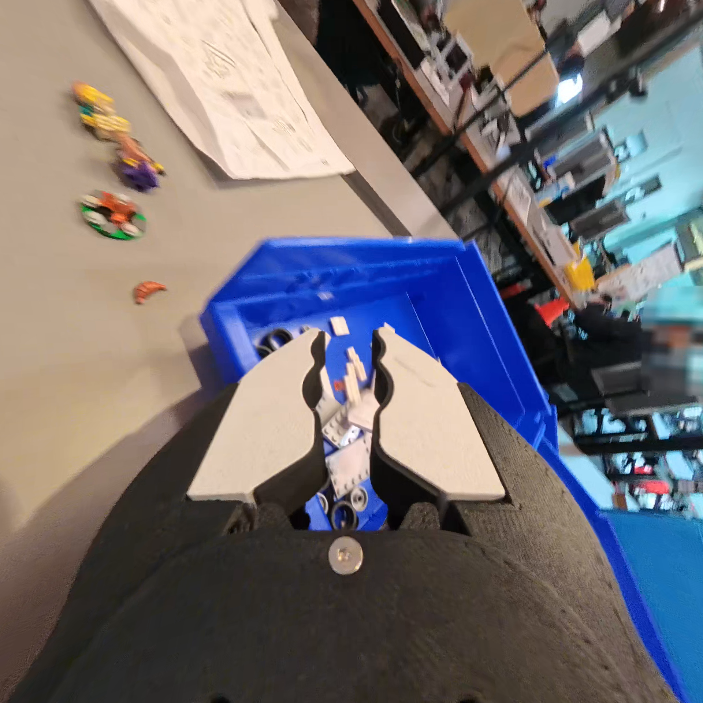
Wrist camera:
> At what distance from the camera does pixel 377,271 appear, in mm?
258 mm
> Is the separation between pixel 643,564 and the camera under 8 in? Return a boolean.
False
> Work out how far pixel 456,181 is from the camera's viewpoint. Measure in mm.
3173 mm
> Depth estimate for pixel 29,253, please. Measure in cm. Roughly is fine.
16 cm
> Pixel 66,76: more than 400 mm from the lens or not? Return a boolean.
False
